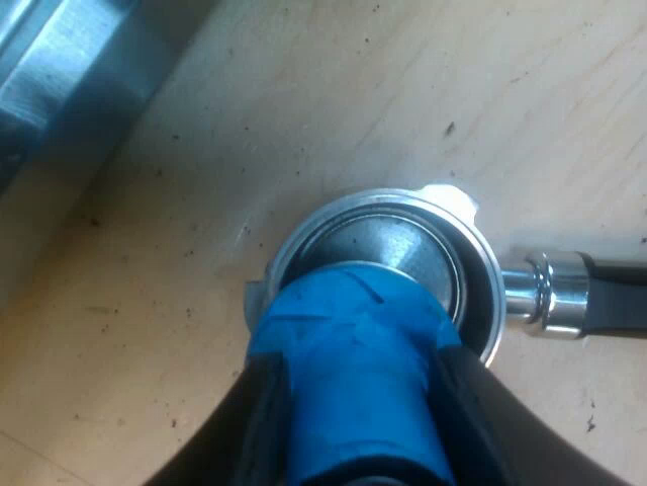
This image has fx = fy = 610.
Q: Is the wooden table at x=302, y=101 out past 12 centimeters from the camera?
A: yes
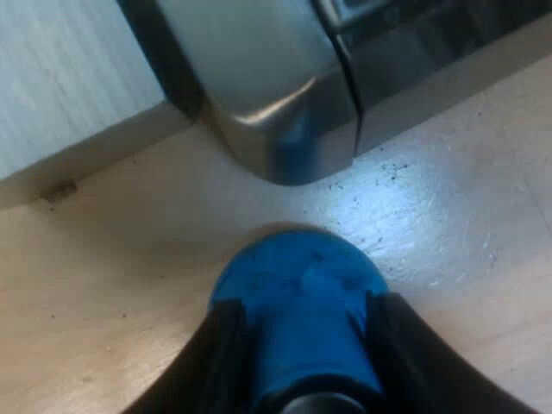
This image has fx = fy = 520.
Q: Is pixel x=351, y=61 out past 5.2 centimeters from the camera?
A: yes
